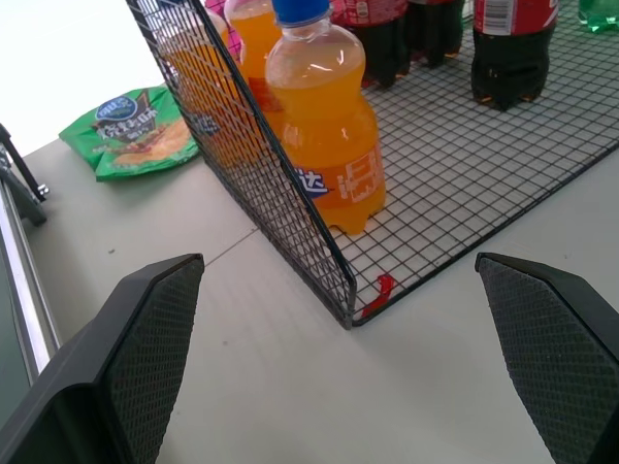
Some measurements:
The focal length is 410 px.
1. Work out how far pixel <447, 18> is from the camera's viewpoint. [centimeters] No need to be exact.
Maybe 39cm.
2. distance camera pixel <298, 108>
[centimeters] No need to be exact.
24cm, roughly.
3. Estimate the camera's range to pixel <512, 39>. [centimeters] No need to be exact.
It's roughly 32cm from the lens.
